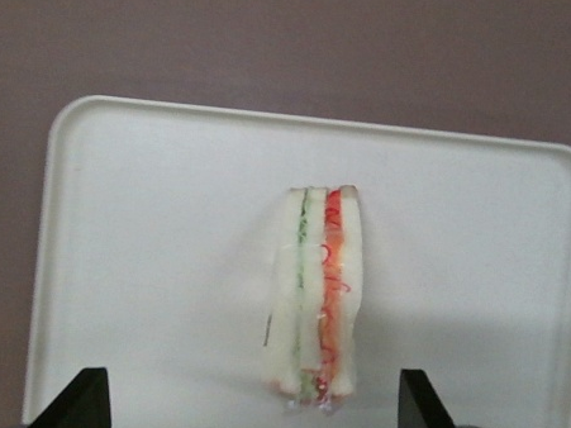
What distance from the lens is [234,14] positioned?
34.3 cm

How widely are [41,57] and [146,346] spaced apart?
0.218 meters

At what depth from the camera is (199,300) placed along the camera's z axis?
0.342 meters

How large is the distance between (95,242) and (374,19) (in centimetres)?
24.8

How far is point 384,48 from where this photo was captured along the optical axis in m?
0.337

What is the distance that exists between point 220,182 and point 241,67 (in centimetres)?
8.2

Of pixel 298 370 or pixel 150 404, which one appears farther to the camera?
pixel 150 404

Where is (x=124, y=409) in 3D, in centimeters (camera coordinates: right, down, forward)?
(-11.3, 13.7, 34.4)

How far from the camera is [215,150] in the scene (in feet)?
1.119

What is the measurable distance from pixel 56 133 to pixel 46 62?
53 mm

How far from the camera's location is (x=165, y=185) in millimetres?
343

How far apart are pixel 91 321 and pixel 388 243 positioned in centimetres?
21.4

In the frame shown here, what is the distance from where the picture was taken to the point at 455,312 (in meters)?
0.332

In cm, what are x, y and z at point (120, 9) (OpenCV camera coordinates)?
(-11.6, -14.4, 34.8)

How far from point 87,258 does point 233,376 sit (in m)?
0.131

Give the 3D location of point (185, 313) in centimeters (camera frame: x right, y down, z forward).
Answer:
(-7.0, 6.9, 34.2)

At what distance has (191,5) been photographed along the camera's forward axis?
0.345m

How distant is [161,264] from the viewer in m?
0.343

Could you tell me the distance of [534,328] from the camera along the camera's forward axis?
1.080 ft

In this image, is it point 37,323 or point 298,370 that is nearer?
point 298,370
